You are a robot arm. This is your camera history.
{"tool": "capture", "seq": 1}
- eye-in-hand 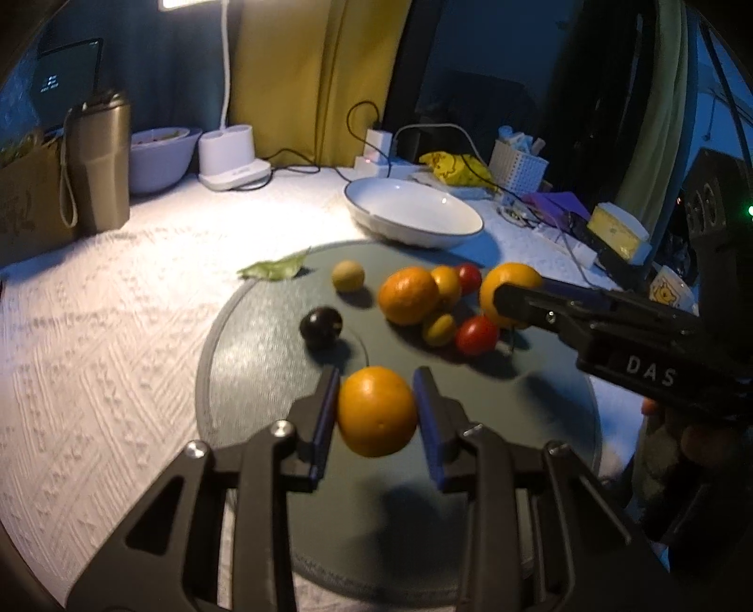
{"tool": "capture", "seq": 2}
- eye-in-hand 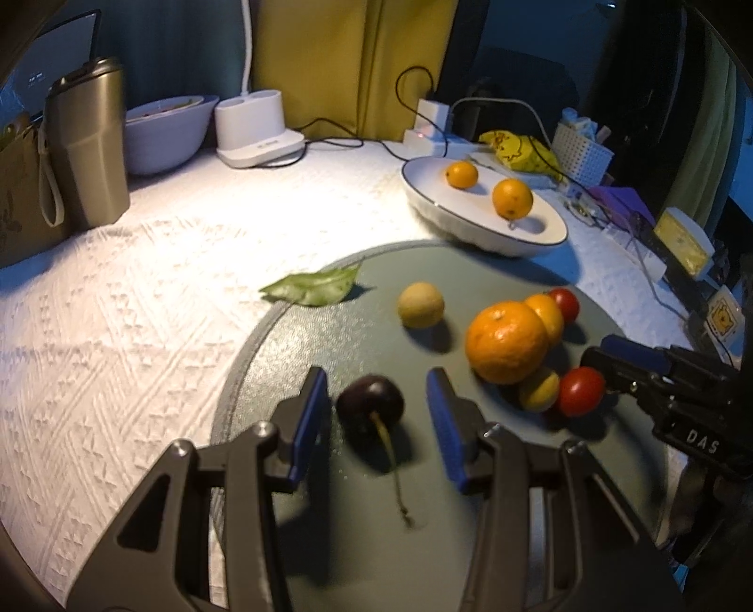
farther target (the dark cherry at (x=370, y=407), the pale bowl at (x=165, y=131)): the pale bowl
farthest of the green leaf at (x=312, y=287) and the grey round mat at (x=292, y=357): the green leaf
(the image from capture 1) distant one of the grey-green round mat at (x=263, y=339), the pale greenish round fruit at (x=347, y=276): the pale greenish round fruit
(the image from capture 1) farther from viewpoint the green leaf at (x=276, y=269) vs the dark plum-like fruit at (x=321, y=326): the green leaf
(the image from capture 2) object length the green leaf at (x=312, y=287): 5.7 cm
